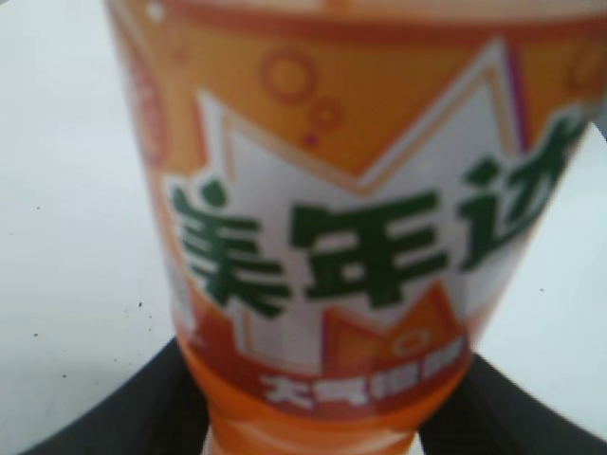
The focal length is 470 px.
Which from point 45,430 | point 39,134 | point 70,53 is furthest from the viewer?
point 70,53

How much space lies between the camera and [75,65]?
37.4cm

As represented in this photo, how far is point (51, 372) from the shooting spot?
18.2 cm

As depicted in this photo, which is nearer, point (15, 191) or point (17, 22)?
point (15, 191)

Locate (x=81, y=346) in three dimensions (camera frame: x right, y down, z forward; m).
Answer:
(-0.090, 0.055, 0.191)

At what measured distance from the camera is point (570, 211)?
0.874 ft

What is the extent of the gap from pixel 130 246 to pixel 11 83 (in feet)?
0.667

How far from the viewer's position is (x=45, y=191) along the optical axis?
26.2cm

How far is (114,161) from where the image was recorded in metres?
0.285

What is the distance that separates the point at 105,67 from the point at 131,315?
248 millimetres

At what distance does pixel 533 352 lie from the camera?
0.646 feet

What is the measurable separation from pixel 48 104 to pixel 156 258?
175 millimetres

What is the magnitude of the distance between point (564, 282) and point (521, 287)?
0.073 ft

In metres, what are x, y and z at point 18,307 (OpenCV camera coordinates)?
(-0.123, 0.041, 0.203)

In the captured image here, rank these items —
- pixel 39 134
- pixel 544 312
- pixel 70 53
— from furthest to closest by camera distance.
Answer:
pixel 70 53 > pixel 39 134 > pixel 544 312

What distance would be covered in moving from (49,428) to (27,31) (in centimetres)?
37.4

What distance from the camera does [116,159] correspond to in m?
0.287

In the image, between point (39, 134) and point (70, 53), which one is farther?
point (70, 53)

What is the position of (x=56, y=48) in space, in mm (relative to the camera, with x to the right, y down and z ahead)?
(-206, -136, 392)

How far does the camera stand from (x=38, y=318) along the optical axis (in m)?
0.200

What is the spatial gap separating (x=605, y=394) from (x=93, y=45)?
427 mm

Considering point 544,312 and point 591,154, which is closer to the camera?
point 544,312

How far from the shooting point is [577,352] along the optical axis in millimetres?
198
